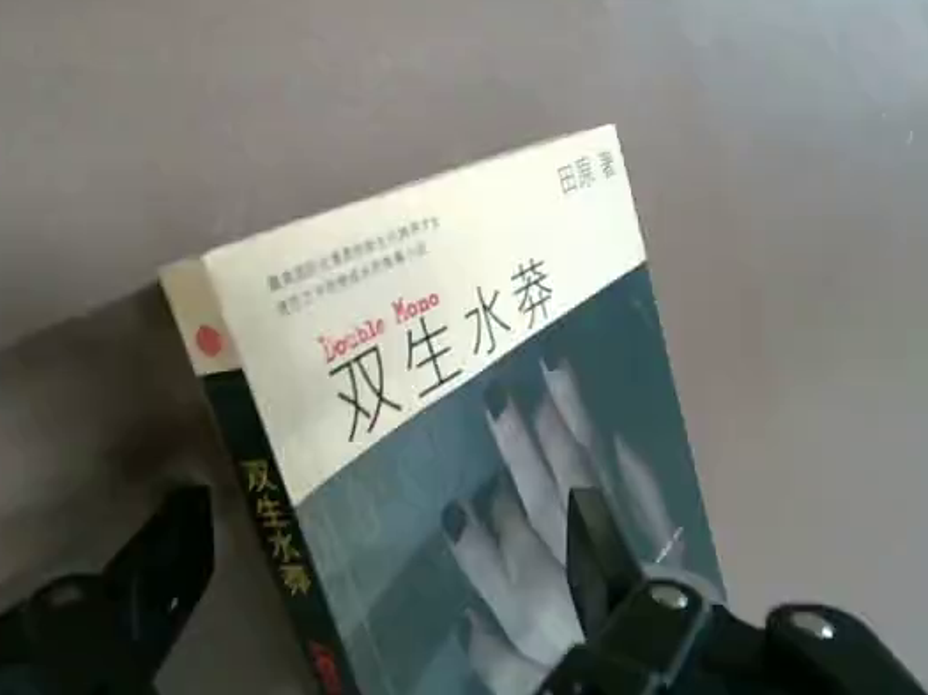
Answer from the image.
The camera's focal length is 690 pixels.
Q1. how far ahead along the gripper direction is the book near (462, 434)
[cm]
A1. 1.3 cm

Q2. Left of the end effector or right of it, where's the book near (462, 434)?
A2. Right

